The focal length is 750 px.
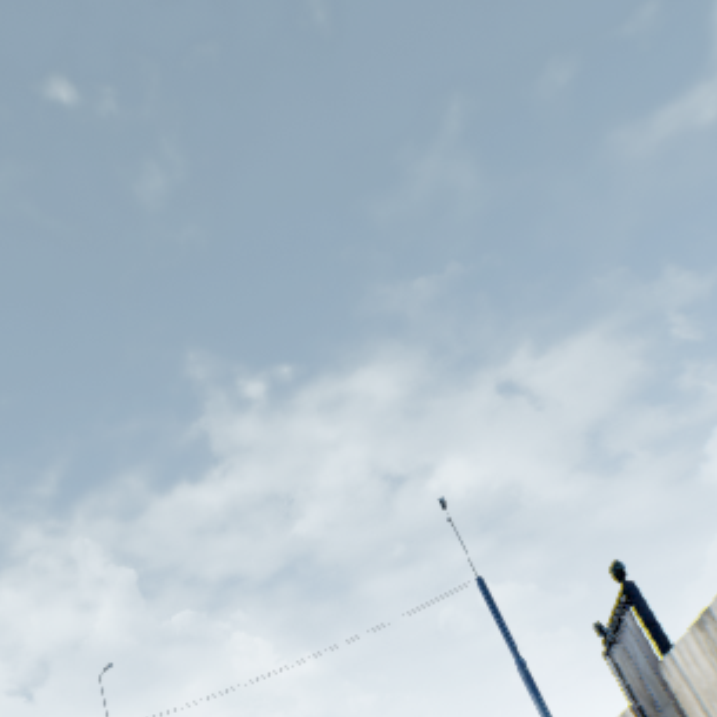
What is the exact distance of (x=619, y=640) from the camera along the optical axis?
28536 mm

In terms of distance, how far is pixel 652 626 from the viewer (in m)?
23.6

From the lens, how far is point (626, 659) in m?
28.8

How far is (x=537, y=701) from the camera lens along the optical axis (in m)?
21.6

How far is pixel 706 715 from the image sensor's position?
1994 cm

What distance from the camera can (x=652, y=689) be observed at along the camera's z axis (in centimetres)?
2647

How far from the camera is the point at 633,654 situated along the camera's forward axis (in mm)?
26842
